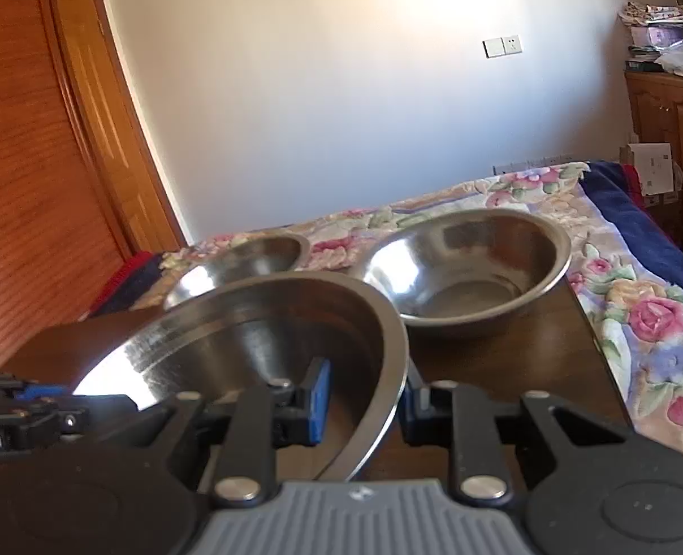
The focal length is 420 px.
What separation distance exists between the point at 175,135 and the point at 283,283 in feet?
7.459

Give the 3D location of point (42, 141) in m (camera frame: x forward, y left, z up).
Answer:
(0.993, 0.918, 0.404)

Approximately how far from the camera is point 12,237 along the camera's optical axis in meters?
0.886

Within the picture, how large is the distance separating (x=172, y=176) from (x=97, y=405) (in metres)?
2.365

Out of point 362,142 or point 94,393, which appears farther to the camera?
point 362,142

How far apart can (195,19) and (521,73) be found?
1.638 metres

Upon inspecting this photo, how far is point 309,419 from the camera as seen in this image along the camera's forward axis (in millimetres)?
96

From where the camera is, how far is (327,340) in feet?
0.599

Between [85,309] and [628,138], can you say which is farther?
[628,138]

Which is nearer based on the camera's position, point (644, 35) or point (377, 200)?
point (644, 35)

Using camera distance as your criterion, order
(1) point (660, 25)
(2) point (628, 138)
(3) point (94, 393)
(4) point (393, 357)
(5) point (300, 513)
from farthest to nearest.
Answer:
(2) point (628, 138) > (1) point (660, 25) > (3) point (94, 393) > (4) point (393, 357) > (5) point (300, 513)

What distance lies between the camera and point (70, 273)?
1081mm

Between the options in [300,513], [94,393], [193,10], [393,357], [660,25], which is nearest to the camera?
[300,513]

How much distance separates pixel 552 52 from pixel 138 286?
1914 mm

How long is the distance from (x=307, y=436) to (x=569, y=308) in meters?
0.185

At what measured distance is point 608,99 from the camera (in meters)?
1.537

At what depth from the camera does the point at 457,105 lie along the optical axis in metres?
1.757

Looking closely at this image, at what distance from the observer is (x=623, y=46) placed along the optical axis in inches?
54.77

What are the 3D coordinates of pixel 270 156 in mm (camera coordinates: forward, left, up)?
(2071, 366, 617)

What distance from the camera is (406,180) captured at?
1978 mm

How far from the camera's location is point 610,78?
1488 mm

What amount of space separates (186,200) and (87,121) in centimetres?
115.2

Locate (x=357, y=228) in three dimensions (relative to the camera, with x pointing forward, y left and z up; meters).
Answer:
(1.228, -0.047, 0.143)
